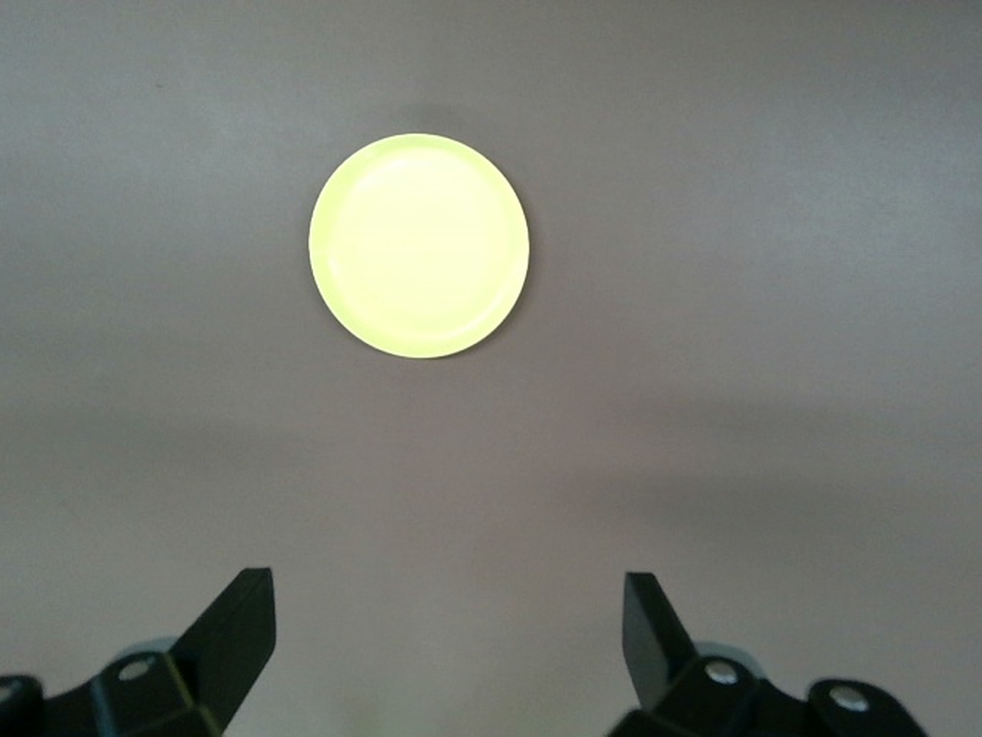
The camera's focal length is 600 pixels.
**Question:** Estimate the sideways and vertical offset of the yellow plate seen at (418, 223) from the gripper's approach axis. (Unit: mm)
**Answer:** left 51 millimeters, then up 144 millimeters

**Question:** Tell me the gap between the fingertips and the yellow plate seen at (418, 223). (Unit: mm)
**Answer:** ~392 millimeters

